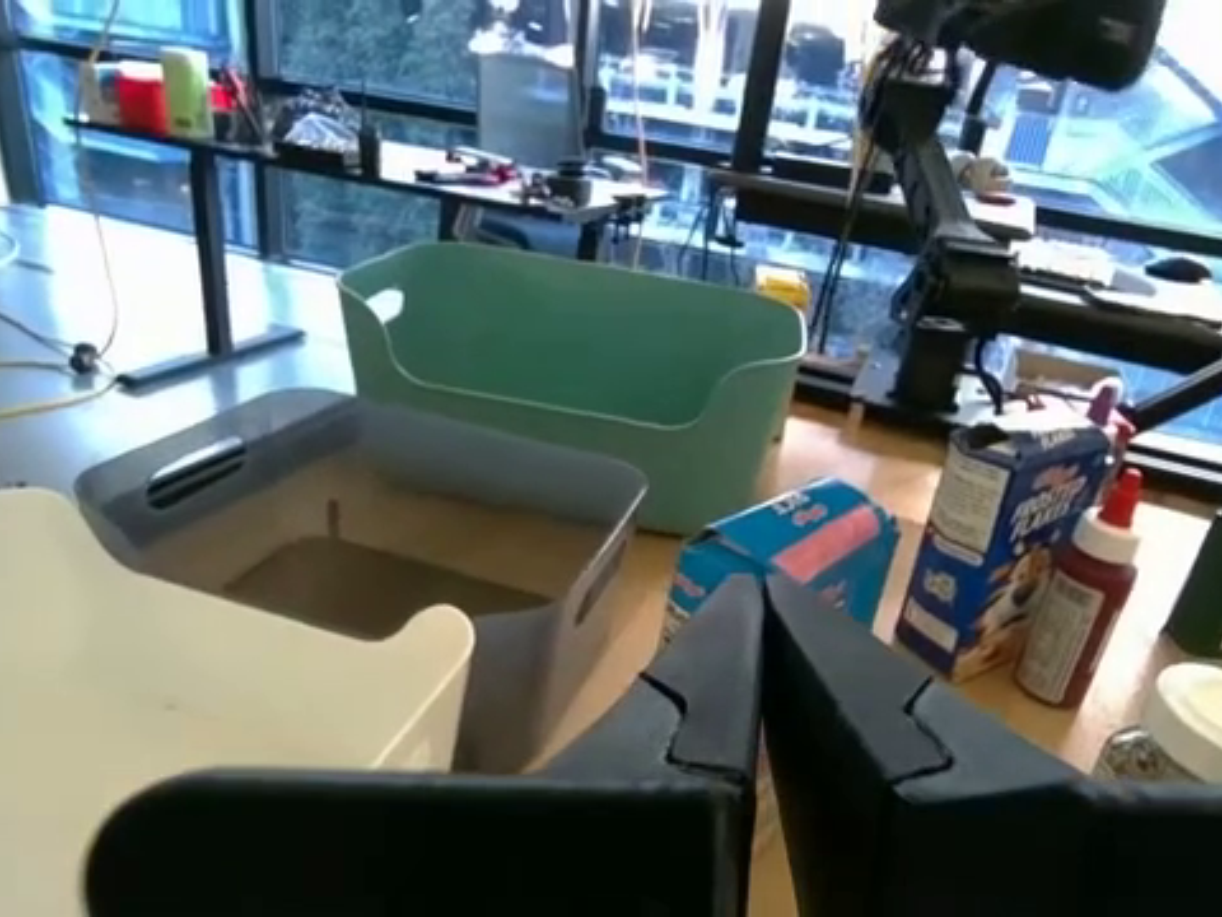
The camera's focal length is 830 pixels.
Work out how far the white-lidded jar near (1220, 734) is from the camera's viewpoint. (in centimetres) 22.2 cm
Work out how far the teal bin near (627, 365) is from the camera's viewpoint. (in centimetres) 61.1 cm
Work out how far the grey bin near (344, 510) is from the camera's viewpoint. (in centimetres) 44.0 cm
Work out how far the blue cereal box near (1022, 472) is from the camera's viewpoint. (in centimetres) 36.0 cm
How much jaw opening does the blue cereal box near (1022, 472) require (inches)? 2.6 in
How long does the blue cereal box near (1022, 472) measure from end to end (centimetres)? 13.4 cm
